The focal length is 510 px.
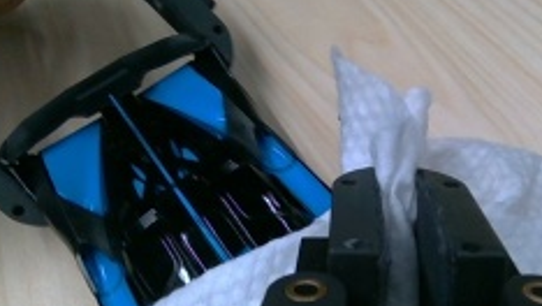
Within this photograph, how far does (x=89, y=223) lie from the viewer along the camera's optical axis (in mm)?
141

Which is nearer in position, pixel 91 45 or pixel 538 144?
pixel 538 144

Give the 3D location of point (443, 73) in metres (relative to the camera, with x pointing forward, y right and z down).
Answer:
(0.174, 0.062, -0.029)

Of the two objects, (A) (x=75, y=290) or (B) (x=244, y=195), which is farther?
(A) (x=75, y=290)

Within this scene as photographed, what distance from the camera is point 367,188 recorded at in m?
0.088

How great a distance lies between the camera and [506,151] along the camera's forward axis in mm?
123

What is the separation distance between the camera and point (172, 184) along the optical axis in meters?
0.143

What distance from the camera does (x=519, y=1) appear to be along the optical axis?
0.615ft

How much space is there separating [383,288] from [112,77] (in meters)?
0.117

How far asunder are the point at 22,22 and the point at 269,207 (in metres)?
0.185

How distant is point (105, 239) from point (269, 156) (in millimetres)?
48

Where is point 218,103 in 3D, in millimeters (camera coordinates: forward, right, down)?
(155, -15, -15)

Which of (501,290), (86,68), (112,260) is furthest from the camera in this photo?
(86,68)

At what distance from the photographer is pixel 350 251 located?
69mm

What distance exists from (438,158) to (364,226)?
0.171ft

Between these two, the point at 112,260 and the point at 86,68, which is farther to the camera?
the point at 86,68

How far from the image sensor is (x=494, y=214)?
105 mm

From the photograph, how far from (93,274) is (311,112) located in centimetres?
8.7

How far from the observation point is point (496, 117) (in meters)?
0.158

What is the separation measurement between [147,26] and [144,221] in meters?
0.122

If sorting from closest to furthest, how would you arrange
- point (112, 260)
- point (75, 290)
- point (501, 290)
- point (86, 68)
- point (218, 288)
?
point (501, 290), point (218, 288), point (112, 260), point (75, 290), point (86, 68)

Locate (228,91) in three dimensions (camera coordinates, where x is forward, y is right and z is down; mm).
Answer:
(157, -12, -18)

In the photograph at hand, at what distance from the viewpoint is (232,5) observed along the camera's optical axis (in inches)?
8.99
